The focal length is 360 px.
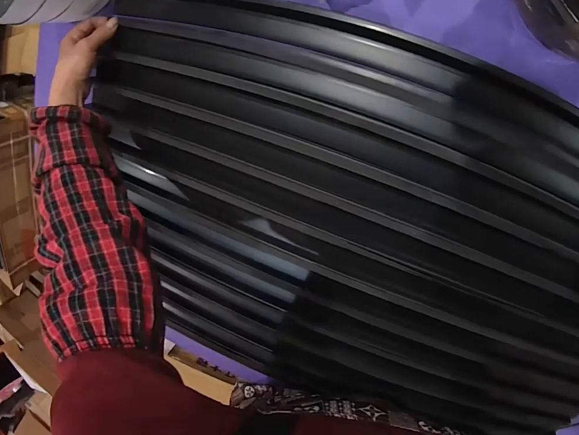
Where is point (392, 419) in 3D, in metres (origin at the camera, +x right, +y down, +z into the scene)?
(0.079, 0.157, 0.240)

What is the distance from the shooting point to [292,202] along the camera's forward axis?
0.36 metres

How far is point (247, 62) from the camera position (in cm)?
32.0

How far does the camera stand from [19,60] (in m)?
1.14

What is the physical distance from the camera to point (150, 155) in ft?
1.32

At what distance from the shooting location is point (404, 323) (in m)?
0.37

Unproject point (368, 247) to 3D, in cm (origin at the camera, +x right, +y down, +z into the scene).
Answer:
(7.9, 3.0, 35.1)

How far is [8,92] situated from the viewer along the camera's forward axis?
1262mm

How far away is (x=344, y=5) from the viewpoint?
28.0cm

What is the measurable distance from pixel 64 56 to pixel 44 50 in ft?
0.60

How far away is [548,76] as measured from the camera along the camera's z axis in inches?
9.29

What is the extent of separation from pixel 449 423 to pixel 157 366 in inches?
15.31

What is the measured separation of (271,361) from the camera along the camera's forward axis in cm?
48.0

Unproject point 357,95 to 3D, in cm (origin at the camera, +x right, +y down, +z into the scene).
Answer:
(5.9, -10.6, 29.9)
